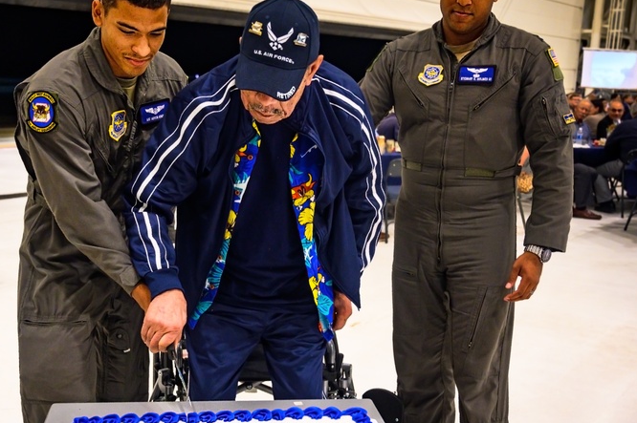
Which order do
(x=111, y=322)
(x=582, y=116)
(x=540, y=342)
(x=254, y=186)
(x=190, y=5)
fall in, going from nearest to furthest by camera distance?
(x=254, y=186), (x=111, y=322), (x=540, y=342), (x=582, y=116), (x=190, y=5)

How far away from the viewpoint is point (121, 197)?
1919 mm

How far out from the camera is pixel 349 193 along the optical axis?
190 centimetres

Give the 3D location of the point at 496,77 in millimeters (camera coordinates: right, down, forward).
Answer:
(523, -393, 2284)

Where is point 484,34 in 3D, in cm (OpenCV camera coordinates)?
(49, -53, 231)

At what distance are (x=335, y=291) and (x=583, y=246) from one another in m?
5.49

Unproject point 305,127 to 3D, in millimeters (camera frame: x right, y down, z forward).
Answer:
(-31, -193, 1732)

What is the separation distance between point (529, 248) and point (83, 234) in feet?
4.32

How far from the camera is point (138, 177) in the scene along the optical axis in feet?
5.58

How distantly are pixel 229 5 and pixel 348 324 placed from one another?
894 centimetres

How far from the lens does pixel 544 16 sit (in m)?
18.7

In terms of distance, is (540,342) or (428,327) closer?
(428,327)

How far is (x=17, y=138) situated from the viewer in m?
1.91

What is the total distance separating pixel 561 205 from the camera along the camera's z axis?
2280 mm

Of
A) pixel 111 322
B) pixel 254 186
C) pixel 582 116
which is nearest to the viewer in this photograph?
pixel 254 186

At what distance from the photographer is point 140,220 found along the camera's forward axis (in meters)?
1.70

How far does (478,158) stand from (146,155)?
3.50 ft

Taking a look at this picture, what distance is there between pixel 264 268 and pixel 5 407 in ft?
6.14

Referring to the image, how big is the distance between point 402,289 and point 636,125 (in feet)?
21.9

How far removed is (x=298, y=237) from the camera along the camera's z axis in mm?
1832

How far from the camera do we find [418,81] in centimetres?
238

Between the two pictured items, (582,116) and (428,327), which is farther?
(582,116)
